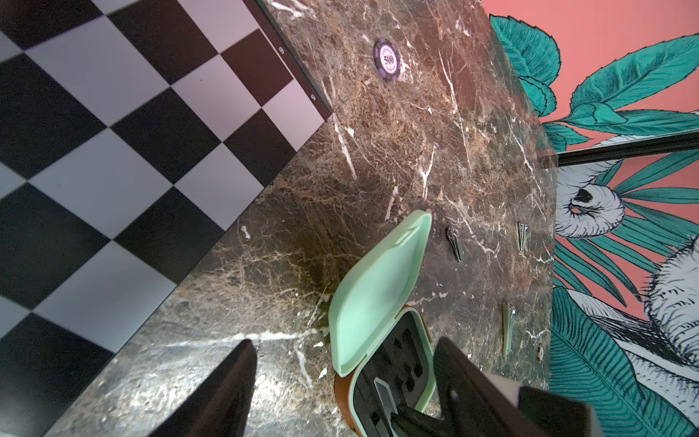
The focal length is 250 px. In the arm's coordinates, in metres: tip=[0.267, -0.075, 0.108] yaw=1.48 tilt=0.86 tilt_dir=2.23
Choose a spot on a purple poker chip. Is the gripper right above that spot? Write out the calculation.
Purple poker chip: pixel (387, 59)
Going straight down, the gripper lands at: (254, 299)
Gap right in the image ≈ 0.130 m
Gap up in the image ≈ 0.212 m
Image right, in the arm's axes = (cos(yaw), sin(yaw)) = (cos(1.48), sin(1.48)) = (0.091, 0.996)
Image up, in the arm's axes = (-sin(yaw), cos(yaw)) = (-0.996, 0.091)
Move = gap right · image right + gap up · image up = 0.130 · (0.091, 0.996) + 0.212 · (-0.996, 0.091) = (-0.199, 0.149) m
Goal = tip + move = (0.267, -0.075) + (-0.199, 0.149) = (0.068, 0.074) m
Distance to move = √((-0.199)² + 0.149²) = 0.249 m
Lined up (within 0.02 m)? 0.249 ≥ 0.02, so no
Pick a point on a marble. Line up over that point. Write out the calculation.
Marble: pixel (435, 141)
Going straight down, the gripper lands at: (254, 299)
Gap right in the image ≈ 0.226 m
Gap up in the image ≈ 0.151 m
Image right, in the arm's axes = (cos(yaw), sin(yaw)) = (cos(1.48), sin(1.48)) = (0.091, 0.996)
Image up, in the arm's axes = (-sin(yaw), cos(yaw)) = (-0.996, 0.091)
Move = gap right · image right + gap up · image up = 0.226 · (0.091, 0.996) + 0.151 · (-0.996, 0.091) = (-0.130, 0.239) m
Goal = tip + move = (0.267, -0.075) + (-0.130, 0.239) = (0.137, 0.164) m
Distance to move = √((-0.130)² + 0.239²) = 0.272 m
Already lined up (within 0.02 m)? 0.272 ≥ 0.02, so no
